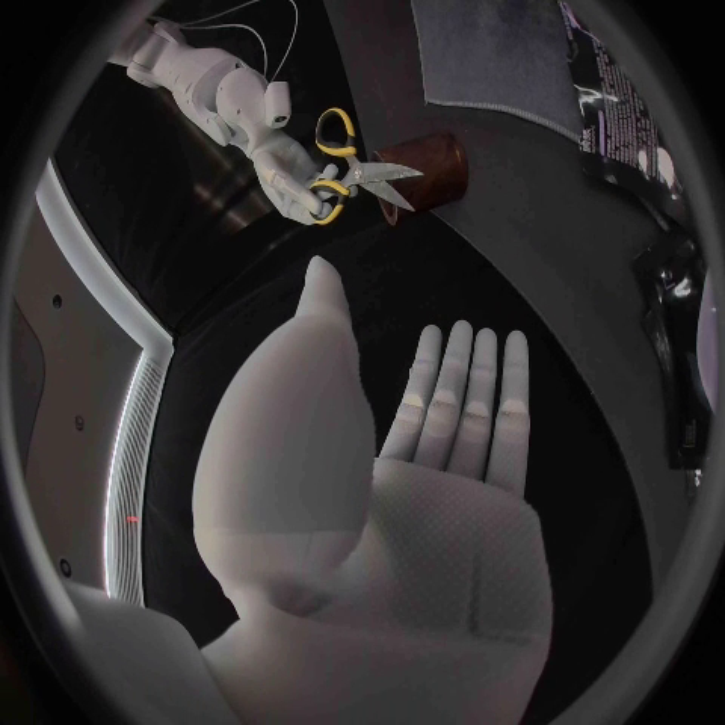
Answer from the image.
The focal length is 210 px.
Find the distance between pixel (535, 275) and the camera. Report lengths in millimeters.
Its depth is about 164 mm.

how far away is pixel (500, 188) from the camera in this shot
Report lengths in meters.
Approximately 0.163 m.

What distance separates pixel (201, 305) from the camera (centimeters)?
Its depth is about 127.6 cm.

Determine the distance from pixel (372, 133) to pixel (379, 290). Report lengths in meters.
I'd say 0.461 m.

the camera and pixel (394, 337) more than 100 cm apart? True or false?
False.

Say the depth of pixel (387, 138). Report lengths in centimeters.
Estimated at 36.5 cm.

